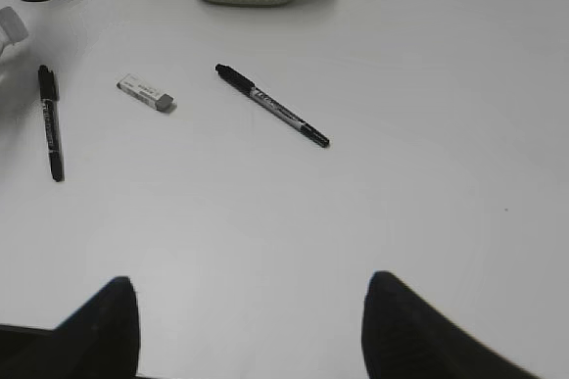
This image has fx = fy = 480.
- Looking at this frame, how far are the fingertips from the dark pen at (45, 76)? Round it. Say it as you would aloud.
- forty-three centimetres
